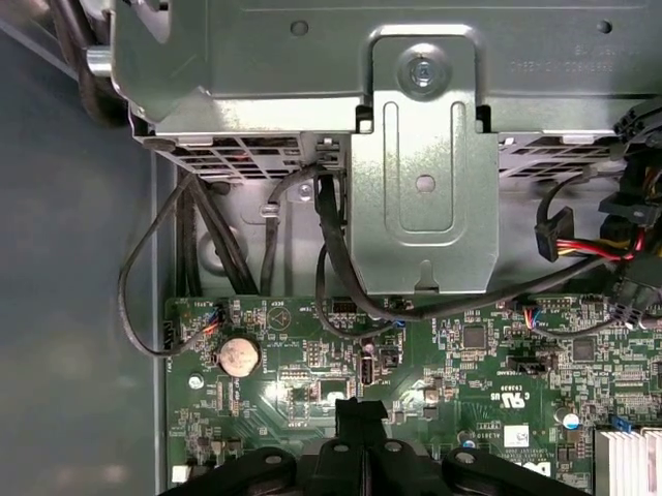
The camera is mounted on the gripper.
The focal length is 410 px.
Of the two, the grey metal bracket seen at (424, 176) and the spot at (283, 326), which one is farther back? The spot at (283, 326).
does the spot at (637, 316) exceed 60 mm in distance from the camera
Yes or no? yes
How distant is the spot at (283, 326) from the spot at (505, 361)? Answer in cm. Approximately 11.8 cm.
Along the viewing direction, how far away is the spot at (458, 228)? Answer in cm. 13.2 cm or so.
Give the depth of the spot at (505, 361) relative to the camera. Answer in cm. It's 21.5 cm away.
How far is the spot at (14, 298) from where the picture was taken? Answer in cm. Somewhere near 11.6 cm.
